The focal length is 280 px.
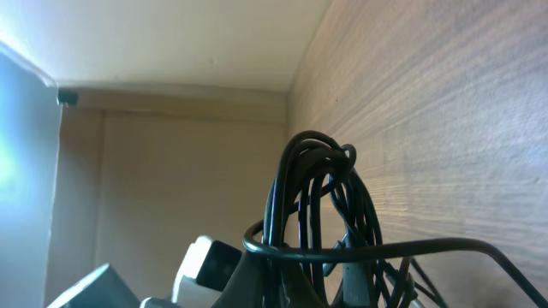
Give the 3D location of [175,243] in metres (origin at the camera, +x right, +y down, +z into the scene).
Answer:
(-0.302, 0.286, 0.877)

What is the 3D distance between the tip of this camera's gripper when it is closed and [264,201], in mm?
820

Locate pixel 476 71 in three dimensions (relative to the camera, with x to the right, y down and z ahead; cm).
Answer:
(14.4, -5.8, 19.3)

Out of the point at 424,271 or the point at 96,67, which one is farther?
the point at 96,67

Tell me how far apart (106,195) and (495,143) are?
0.986 m

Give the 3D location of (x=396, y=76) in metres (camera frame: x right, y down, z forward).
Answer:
(0.132, -0.081, 0.291)

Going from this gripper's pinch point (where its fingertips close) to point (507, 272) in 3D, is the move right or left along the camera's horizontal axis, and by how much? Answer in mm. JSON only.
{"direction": "right", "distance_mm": 143}

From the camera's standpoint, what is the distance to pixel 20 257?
2.895 feet

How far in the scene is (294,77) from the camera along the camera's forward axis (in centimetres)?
82.7

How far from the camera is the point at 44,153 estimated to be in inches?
35.97

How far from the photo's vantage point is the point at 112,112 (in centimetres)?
91.2

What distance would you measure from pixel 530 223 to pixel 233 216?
0.804m

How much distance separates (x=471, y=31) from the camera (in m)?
0.199

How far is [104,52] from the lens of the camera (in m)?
0.725

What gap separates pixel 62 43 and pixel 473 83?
85.3cm

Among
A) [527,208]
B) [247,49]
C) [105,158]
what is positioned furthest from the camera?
[105,158]

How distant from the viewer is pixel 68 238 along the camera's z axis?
2.835ft

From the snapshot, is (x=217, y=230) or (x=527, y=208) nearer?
(x=527, y=208)

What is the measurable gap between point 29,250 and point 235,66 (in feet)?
2.896

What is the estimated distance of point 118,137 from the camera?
90.5 centimetres

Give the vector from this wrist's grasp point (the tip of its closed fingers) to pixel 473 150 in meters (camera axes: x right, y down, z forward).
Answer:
(0.142, -0.037, 0.098)

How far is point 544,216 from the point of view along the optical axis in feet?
0.486

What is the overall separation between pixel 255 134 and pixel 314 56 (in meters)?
0.379

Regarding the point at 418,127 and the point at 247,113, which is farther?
the point at 247,113

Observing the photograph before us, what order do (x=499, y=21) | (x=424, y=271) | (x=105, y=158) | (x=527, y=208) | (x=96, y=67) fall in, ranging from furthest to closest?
(x=105, y=158), (x=96, y=67), (x=424, y=271), (x=499, y=21), (x=527, y=208)

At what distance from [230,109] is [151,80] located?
268 mm

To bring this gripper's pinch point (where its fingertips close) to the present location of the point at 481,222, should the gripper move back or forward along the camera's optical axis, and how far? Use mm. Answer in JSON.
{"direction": "forward", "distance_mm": 89}
